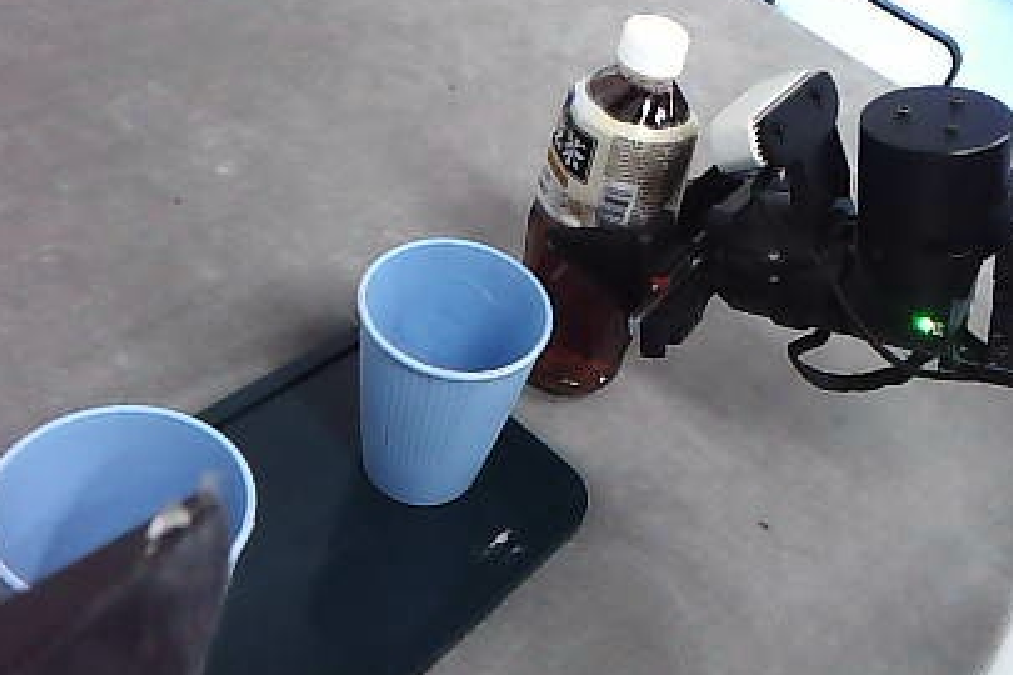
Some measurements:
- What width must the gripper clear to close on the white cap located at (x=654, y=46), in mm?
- Around 30 mm across.
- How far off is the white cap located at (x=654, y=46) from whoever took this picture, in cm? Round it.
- About 51 cm.
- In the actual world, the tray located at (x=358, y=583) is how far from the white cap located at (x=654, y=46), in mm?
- Approximately 273 mm.
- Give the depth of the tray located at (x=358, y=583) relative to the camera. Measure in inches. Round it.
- That's 20 in.
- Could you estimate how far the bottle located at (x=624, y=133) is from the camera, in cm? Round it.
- The camera is 52 cm from the bottle located at (x=624, y=133).
